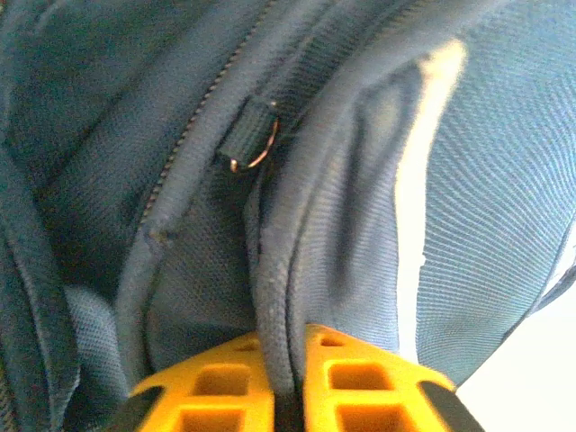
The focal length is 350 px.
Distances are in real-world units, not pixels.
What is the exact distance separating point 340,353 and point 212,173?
48 millimetres

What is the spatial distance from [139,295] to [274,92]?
54 millimetres

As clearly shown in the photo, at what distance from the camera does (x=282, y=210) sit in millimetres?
68

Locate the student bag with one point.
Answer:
[485,224]

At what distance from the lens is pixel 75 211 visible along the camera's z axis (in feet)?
0.273

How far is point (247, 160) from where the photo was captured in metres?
0.073

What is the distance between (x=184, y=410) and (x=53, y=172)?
0.204 ft

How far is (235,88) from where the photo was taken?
0.233 ft

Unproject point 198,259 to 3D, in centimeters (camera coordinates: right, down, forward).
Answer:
(-2.0, 1.1, 8.2)

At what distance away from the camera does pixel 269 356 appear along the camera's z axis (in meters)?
0.067

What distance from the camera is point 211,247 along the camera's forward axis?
8.2cm

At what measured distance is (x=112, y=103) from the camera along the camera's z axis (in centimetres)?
8.1

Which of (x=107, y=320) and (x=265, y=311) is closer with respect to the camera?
(x=265, y=311)

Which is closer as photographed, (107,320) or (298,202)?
(298,202)

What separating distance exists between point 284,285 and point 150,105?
5.0 centimetres

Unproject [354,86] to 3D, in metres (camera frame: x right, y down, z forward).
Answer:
(0.014, -0.025, 0.070)

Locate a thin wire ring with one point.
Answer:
(268, 146)

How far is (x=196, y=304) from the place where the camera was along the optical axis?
0.278ft
